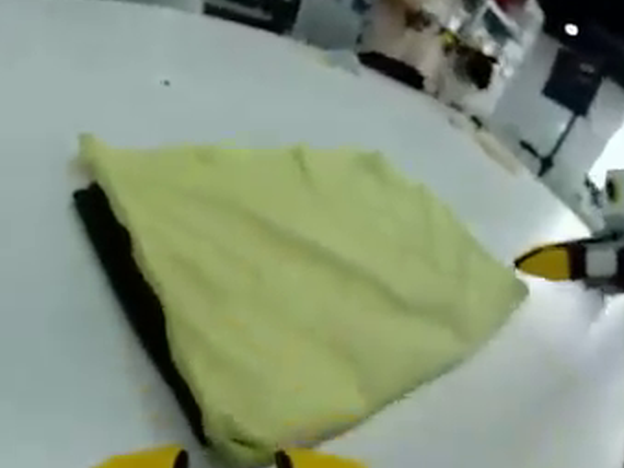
Which one is less deep in the scene, the yellow folded garment at pixel (286, 279) or the surface at (433, 80)?
Answer:
yellow folded garment at pixel (286, 279)
Report the depth value at the surface at (37, 0). Measure in millimeters. Just the number.
Answer:
594
Let me know whether the surface at (339, 223) is farther from the camera than 100 millimeters. (Y/N)
Answer:
Y
Which sits in front relative to the camera, the surface at (133, 257) or the surface at (135, 61)?
Answer:
surface at (133, 257)
Is the surface at (225, 41) less than 290 millimeters from the camera? (Y/N)
Answer:
N
